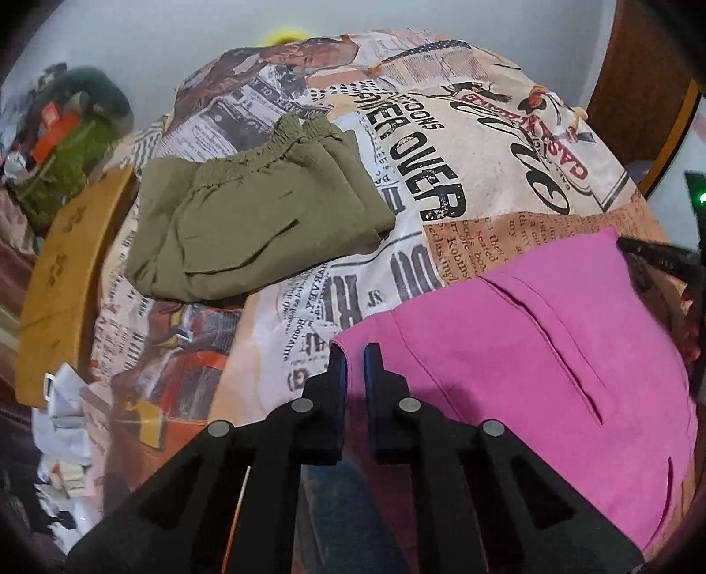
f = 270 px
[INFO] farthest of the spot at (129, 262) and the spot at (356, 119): the spot at (356, 119)
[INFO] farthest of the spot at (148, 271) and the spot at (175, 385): the spot at (148, 271)
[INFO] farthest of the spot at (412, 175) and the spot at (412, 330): the spot at (412, 175)
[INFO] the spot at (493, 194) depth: 0.197 m
